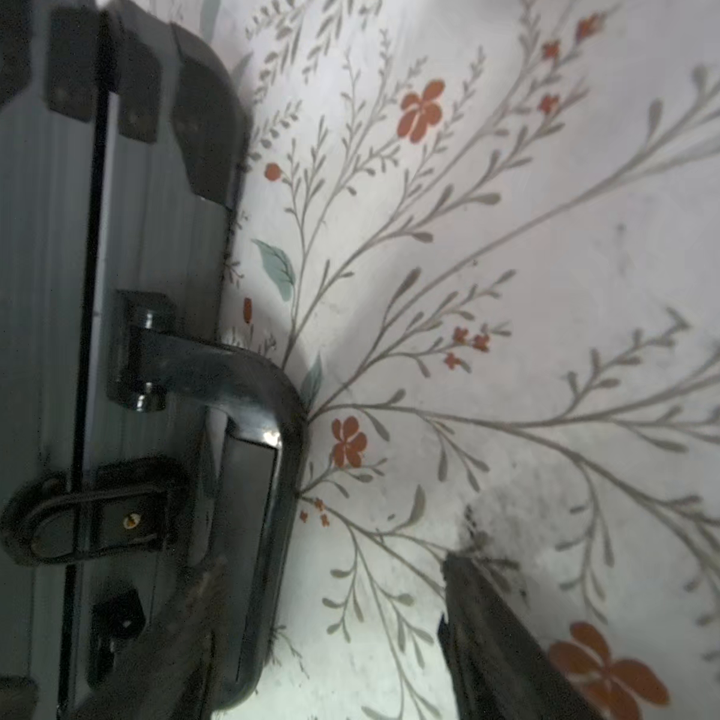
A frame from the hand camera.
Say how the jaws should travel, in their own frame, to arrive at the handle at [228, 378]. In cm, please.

3.5 cm to the left; 2.3 cm up; 4.9 cm forward

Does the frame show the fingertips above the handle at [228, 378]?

no

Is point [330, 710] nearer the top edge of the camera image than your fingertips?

no

